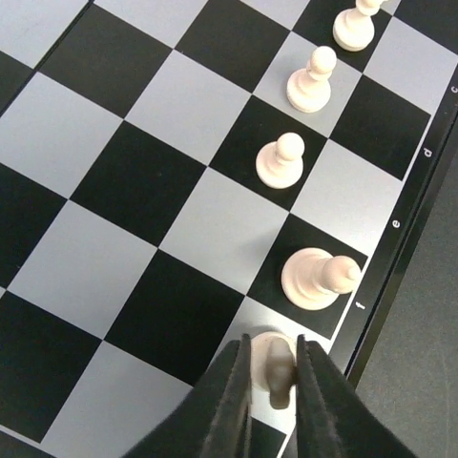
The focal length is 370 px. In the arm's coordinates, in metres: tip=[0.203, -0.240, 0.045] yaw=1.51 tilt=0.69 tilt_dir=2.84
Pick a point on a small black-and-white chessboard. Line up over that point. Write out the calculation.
Small black-and-white chessboard: pixel (130, 242)
Going straight down, the gripper lands at: (274, 360)
Offset right in the image ≈ -0.042 m
Offset up in the image ≈ 0.034 m
Image right, in the arm's axes = (cos(yaw), sin(yaw)) = (cos(1.51), sin(1.51)) = (0.061, 0.998)
Image up, in the arm's axes = (-sin(yaw), cos(yaw)) = (-0.998, 0.061)
Move = offset right * image right + offset up * image up = -0.042 * (0.061, 0.998) + 0.034 * (-0.998, 0.061) = (-0.036, -0.040) m
New position = tip + move = (0.203, -0.240) + (-0.036, -0.040) = (0.167, -0.280) m
Distance to move = sqrt((-0.036)^2 + (-0.040)^2) = 0.054 m
Lined up before the move (within 0.02 m)? 0.054 >= 0.02, so no
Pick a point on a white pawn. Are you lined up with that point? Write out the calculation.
White pawn: pixel (307, 91)
Going straight down, the gripper lands at: (274, 360)
Offset right in the image ≈ 0.014 m
Offset up in the image ≈ 0.087 m
Image right, in the arm's axes = (cos(yaw), sin(yaw)) = (cos(1.51), sin(1.51)) = (0.061, 0.998)
Image up, in the arm's axes = (-sin(yaw), cos(yaw)) = (-0.998, 0.061)
Move = offset right * image right + offset up * image up = 0.014 * (0.061, 0.998) + 0.087 * (-0.998, 0.061) = (-0.086, 0.019) m
New position = tip + move = (0.203, -0.240) + (-0.086, 0.019) = (0.117, -0.221) m
Distance to move = sqrt((-0.086)^2 + 0.019^2) = 0.088 m
Lined up (within 0.02 m)? 0.088 >= 0.02, so no
